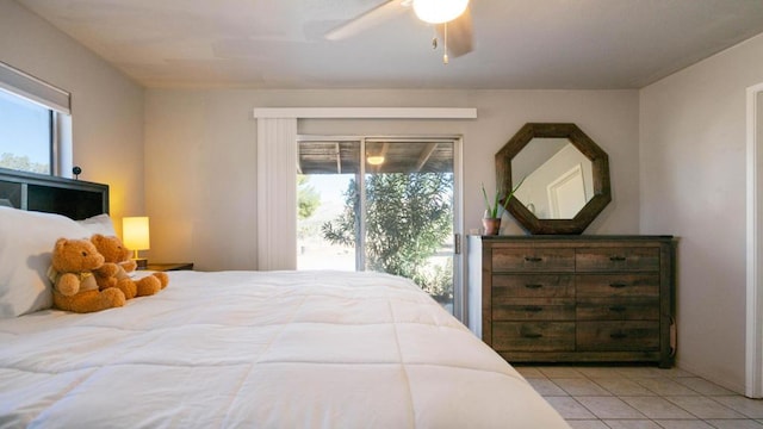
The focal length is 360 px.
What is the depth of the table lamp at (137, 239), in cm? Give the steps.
Opposite edges: (137, 216), (138, 267)
True span ~ 38.7 cm
Span in the image = sqrt((138 - 137)**2 + (267 - 216)**2) = 51 px
Depth = focal length * true span / span in the image = 360 * 38.7 / 51 = 273.2 cm
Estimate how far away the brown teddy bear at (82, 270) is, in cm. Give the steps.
Opposite edges: (52, 298), (126, 298)
True span ~ 27.6 cm
Span in the image = 126 - 52 = 74 px
Depth = focal length * true span / span in the image = 360 * 27.6 / 74 = 134.3 cm
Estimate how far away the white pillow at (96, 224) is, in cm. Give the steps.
Opposite edges: (76, 222), (112, 222)
True span ~ 19.2 cm
Span in the image = 112 - 76 = 36 px
Depth = focal length * true span / span in the image = 360 * 19.2 / 36 = 192.0 cm
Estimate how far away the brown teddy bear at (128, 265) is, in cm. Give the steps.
Opposite edges: (91, 237), (162, 289)
True span ~ 37.8 cm
Span in the image = sqrt((162 - 91)**2 + (289 - 237)**2) = 88 px
Depth = focal length * true span / span in the image = 360 * 37.8 / 88 = 154.6 cm
